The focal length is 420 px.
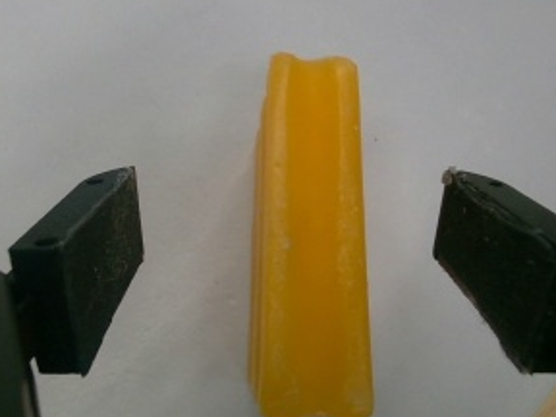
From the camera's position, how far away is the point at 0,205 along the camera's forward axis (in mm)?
176

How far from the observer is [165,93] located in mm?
200

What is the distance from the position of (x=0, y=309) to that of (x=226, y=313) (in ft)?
0.392

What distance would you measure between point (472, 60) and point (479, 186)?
16.2 centimetres

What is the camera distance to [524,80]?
22.6 cm

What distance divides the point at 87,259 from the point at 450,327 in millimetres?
163

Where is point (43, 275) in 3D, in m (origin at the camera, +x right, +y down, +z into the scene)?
(-0.040, 0.011, 0.069)

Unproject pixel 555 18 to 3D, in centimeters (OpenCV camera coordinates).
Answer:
(15.6, -10.7, 23.9)

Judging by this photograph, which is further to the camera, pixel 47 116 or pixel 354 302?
pixel 47 116

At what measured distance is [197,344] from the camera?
17.2 cm

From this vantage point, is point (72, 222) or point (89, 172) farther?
point (89, 172)

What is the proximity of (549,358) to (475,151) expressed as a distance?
0.505 feet

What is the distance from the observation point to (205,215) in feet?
0.613

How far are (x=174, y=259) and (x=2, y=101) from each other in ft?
0.367

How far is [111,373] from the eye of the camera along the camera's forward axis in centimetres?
16.4

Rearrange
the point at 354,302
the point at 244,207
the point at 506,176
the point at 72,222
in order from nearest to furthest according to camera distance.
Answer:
1. the point at 72,222
2. the point at 354,302
3. the point at 244,207
4. the point at 506,176

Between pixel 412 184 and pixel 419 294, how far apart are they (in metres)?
0.052

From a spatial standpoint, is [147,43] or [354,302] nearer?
[354,302]

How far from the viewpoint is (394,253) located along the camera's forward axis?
0.193m

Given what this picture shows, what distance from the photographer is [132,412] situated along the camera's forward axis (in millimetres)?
162

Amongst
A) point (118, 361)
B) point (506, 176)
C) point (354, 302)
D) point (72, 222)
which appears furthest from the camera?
point (506, 176)

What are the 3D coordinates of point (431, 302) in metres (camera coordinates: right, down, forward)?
(0.068, 0.042, 0.189)

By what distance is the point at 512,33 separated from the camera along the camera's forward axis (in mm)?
232
